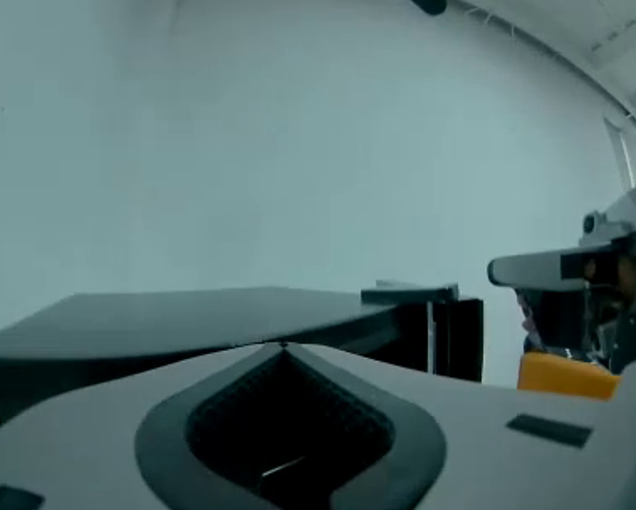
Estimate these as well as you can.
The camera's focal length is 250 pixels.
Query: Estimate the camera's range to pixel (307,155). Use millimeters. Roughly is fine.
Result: Looks like 925 mm.
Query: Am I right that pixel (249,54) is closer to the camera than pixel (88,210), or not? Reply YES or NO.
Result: NO
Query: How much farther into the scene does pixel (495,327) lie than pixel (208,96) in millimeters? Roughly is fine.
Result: My estimate is 386 mm.
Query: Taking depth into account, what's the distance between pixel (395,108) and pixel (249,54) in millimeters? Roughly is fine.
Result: Roughly 704 mm in a straight line.
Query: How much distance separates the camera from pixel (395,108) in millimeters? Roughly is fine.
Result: I'd say 1041 mm.
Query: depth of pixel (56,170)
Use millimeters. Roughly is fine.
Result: 428 mm.
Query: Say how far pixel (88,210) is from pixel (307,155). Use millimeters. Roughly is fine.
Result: About 803 mm apart.
